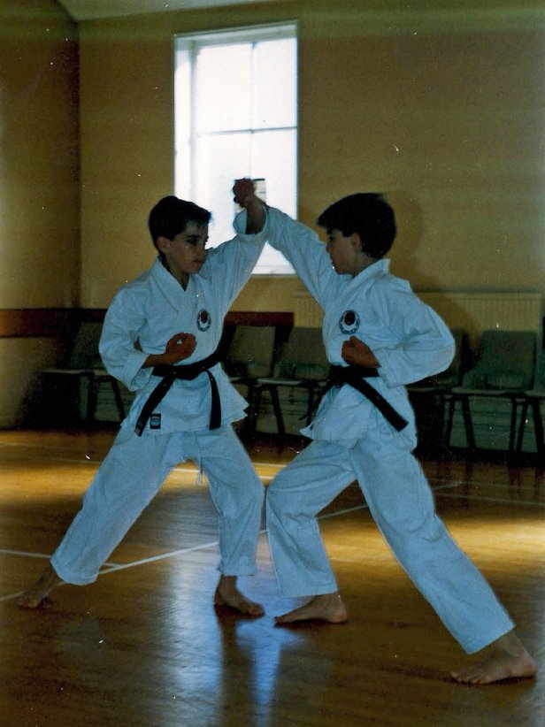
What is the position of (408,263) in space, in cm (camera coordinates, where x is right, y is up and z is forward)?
(95, 70, 774)

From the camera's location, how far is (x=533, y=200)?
287 inches

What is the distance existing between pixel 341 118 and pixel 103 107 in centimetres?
215

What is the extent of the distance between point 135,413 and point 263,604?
2.22 feet

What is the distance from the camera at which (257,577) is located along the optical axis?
3.53 metres

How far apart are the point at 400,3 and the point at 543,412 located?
2.99 m

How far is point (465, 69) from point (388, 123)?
655 millimetres

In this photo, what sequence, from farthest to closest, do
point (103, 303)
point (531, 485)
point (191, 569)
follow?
point (103, 303)
point (531, 485)
point (191, 569)

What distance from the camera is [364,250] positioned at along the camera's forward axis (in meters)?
2.71

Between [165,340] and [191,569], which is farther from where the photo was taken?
[191,569]

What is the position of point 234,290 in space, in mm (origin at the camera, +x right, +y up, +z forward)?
(-107, 209, 3158)

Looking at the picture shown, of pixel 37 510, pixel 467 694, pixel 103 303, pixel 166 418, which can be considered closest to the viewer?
pixel 467 694

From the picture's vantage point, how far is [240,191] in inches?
113

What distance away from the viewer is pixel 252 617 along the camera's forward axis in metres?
3.01

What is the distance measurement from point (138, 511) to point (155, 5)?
6493mm

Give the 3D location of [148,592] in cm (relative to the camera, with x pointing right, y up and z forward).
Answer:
(-37, -68, 328)

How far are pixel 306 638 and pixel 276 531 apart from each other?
278 mm

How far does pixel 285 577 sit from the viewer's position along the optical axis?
282 centimetres

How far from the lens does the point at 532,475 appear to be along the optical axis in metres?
6.03

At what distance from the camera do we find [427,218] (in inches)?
300

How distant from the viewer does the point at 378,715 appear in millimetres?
2221

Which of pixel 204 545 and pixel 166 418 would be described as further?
pixel 204 545

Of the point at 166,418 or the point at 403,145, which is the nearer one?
the point at 166,418
